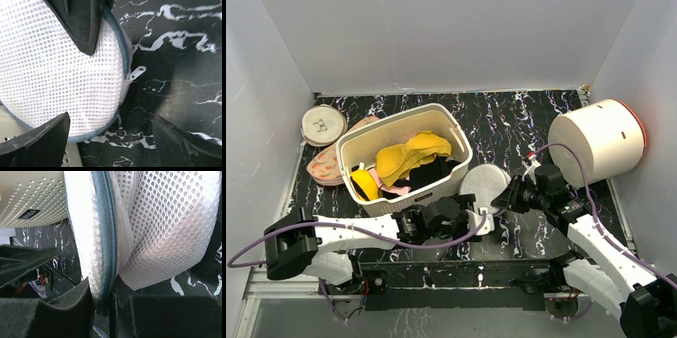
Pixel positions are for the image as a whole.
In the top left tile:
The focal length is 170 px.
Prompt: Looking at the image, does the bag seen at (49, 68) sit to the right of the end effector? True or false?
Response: False.

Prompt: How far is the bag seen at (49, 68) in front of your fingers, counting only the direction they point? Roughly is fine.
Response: 4cm or so.

